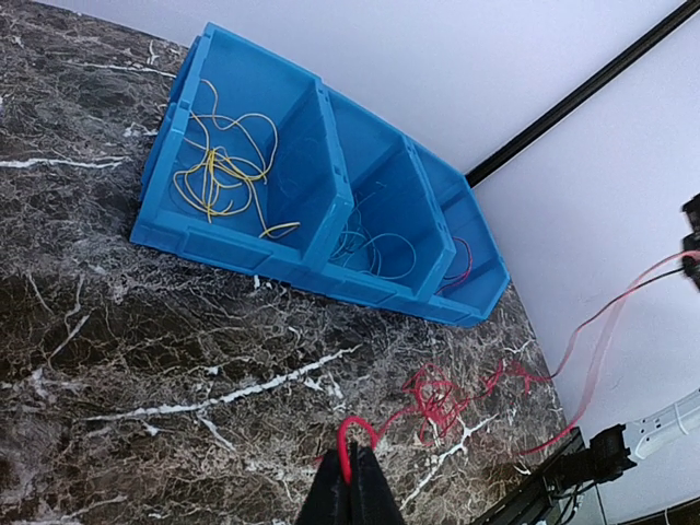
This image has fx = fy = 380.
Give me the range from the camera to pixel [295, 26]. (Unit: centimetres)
It's about 54.0 centimetres away.

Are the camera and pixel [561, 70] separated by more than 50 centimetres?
Yes

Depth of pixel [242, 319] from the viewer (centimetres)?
About 32.2 centimetres.

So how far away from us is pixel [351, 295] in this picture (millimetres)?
I'd say 382 millimetres.

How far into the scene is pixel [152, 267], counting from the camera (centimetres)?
Approximately 28.8 centimetres.

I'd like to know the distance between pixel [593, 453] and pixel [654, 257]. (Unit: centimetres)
About 45.9 centimetres.

